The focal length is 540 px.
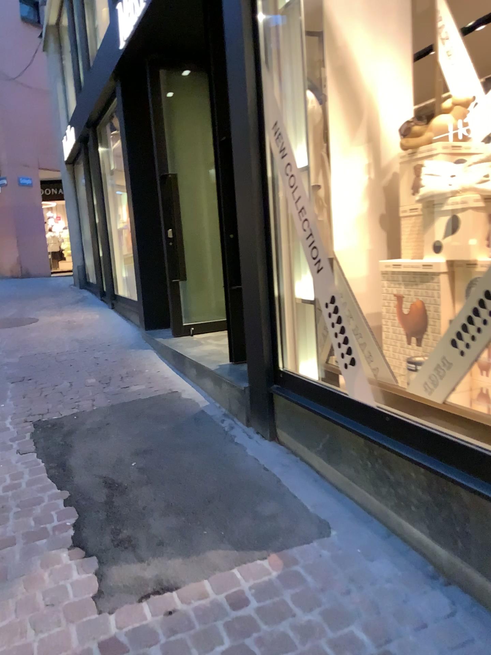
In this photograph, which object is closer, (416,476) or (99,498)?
(416,476)

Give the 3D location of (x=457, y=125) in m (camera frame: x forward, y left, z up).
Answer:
(2.83, -1.12, 1.02)

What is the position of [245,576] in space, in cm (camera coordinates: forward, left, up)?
(191, 0, -90)

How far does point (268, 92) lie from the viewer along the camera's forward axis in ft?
9.03

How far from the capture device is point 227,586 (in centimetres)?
186

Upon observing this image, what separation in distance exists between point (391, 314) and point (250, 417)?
1004 millimetres

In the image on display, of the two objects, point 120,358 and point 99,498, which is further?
point 120,358

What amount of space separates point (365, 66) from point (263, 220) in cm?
112

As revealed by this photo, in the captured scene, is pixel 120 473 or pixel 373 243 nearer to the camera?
pixel 120 473

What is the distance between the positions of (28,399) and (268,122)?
2.65m

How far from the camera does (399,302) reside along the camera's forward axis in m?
2.92

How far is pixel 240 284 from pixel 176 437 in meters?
0.98

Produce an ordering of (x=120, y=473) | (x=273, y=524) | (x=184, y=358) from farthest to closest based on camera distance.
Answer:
(x=184, y=358) → (x=120, y=473) → (x=273, y=524)

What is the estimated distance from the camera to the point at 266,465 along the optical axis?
275 centimetres

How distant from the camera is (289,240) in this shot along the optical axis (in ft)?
9.27

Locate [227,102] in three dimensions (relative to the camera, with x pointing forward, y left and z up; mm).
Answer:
(3176, 99, 1281)

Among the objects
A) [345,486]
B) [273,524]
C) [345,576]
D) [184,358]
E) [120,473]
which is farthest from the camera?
[184,358]

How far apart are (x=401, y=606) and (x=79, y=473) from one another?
67.7 inches

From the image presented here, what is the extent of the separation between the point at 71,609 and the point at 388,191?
8.53ft

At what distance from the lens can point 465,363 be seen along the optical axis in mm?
2043

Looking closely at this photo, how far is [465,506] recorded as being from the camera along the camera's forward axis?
1.75 m

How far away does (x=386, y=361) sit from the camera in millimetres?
2967

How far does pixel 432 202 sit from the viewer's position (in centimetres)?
263
